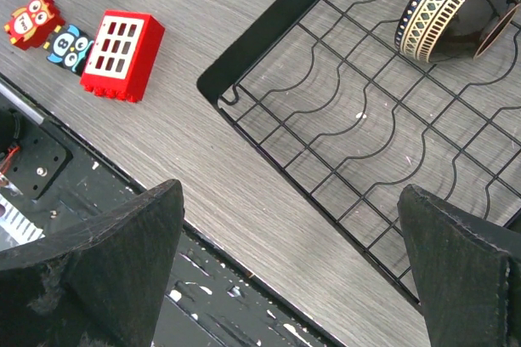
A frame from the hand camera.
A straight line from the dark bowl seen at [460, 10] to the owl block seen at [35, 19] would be 0.508 m long.
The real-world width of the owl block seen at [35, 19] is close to 0.073 m.
